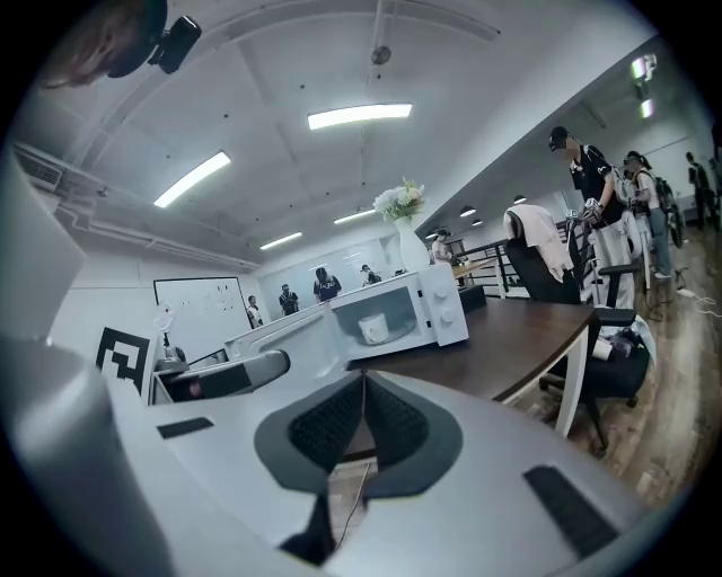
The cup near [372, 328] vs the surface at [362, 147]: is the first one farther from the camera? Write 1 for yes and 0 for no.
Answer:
0
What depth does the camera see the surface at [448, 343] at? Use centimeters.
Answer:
48.3 centimeters.
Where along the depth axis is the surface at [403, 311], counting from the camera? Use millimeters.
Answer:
592 millimeters.
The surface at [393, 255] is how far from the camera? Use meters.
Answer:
5.558 meters.
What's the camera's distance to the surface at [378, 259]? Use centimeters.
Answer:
552.7 centimeters.
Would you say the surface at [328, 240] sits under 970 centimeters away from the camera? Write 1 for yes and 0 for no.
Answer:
1
